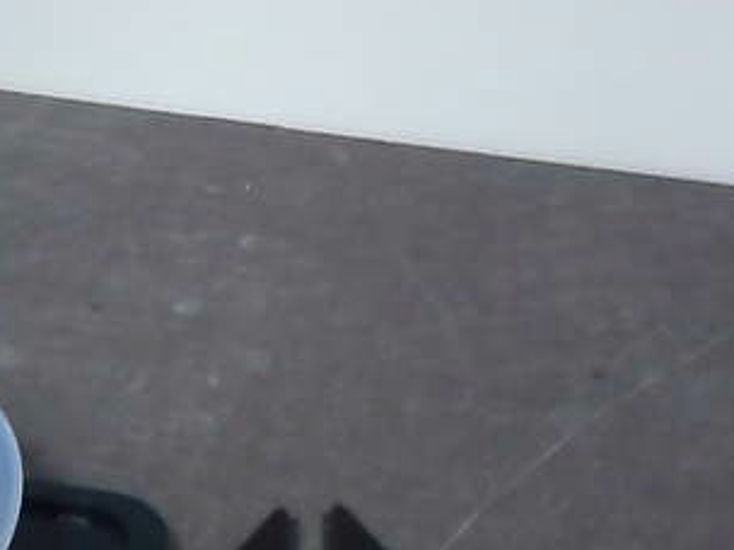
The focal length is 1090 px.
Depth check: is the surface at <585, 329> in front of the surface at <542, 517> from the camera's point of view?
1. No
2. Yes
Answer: 1
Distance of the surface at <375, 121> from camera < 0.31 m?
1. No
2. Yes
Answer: 1
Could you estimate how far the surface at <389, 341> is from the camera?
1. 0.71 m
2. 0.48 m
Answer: 2
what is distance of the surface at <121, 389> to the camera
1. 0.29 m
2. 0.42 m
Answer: 2
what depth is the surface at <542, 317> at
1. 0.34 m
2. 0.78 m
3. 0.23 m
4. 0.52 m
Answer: 4
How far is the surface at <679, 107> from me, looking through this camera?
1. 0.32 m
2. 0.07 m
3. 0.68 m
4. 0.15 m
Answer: 3
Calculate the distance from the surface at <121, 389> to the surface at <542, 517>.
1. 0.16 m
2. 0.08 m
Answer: 1
